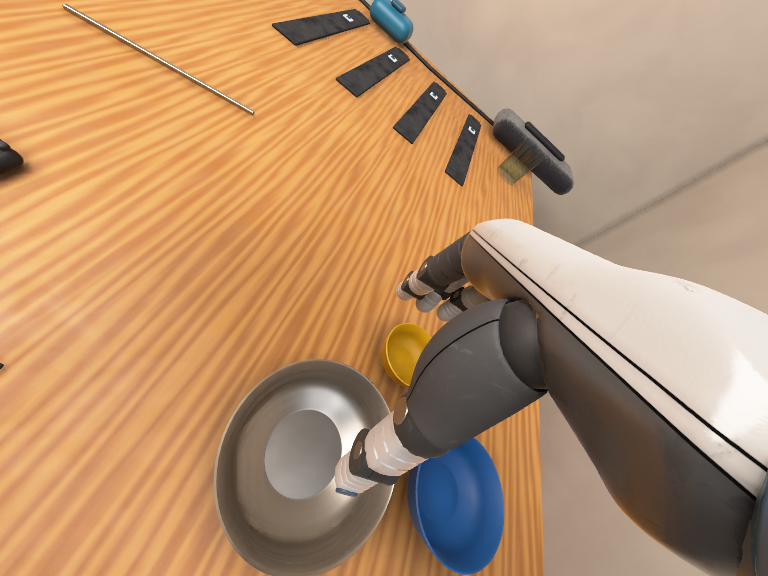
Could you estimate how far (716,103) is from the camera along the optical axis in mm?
1134

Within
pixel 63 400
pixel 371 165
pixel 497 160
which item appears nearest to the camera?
pixel 63 400

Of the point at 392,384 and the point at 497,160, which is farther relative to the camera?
the point at 497,160

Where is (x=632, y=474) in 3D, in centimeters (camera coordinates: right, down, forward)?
(5.5, 4.2, 6.3)

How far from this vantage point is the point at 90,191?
0.312 metres

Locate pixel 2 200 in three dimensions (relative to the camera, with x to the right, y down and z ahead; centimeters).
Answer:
(-36.4, -8.4, 27.0)

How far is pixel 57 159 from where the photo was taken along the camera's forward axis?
309 millimetres

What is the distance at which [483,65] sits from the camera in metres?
1.282

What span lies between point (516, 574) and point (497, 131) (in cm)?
123.0

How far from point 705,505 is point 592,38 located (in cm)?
166.7

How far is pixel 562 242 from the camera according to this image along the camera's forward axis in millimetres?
110

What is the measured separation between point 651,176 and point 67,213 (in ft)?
6.574

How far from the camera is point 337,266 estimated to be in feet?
1.435

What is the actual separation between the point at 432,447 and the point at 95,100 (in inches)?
21.72

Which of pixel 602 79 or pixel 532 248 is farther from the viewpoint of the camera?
pixel 602 79

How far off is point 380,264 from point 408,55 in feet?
3.279

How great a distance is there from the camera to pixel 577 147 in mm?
1385

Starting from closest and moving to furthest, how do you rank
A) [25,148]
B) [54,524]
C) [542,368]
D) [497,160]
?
[542,368] → [54,524] → [25,148] → [497,160]

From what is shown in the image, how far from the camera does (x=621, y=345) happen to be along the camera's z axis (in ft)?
0.224

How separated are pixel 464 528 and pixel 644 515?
1.195 feet

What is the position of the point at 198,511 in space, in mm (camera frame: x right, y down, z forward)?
(-159, 192, 242)

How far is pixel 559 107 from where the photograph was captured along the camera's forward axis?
130.0 centimetres

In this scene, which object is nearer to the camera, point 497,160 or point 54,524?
point 54,524
